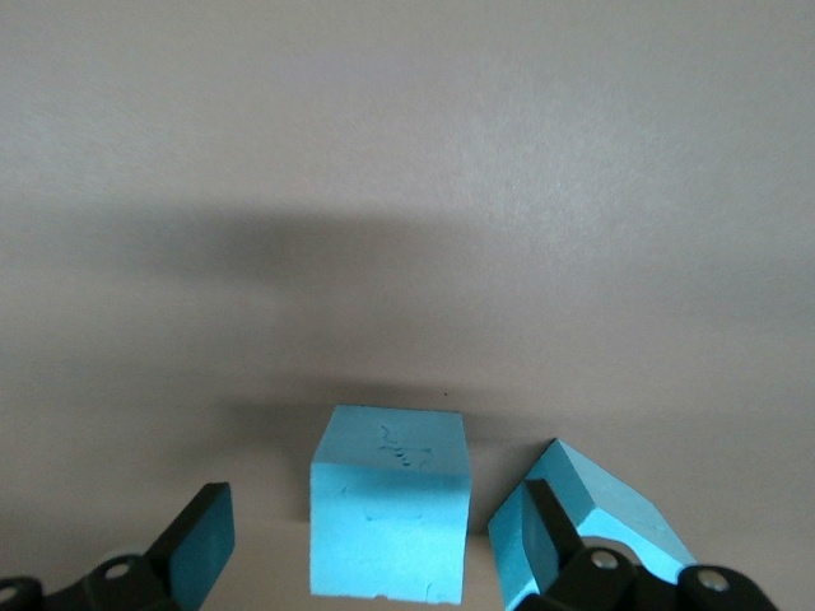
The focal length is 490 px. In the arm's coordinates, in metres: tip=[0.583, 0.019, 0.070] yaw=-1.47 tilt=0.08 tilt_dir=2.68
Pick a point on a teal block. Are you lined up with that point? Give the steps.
Teal block: pixel (390, 516)
Spot straight below the gripper: (390, 417)
Offset right in the picture ≈ 0.001 m
Offset up in the picture ≈ -0.025 m
Picture right, in the arm's axes = (cos(yaw), sin(yaw)) = (cos(-1.47), sin(-1.47)) = (0.101, -0.995)
Picture up, in the arm's axes = (-sin(yaw), cos(yaw)) = (0.995, 0.101)
Move = offset right × picture right + offset up × picture up = 0.001 × (0.101, -0.995) + (-0.025) × (0.995, 0.101) = (-0.025, -0.004) m
New position = tip + move = (0.583, 0.019) + (-0.025, -0.004) = (0.558, 0.015) m
Distance to move = √((-0.025)² + (-0.004)²) = 0.025 m
Lined up (within 0.02 m)? 0.025 ≥ 0.02, so no
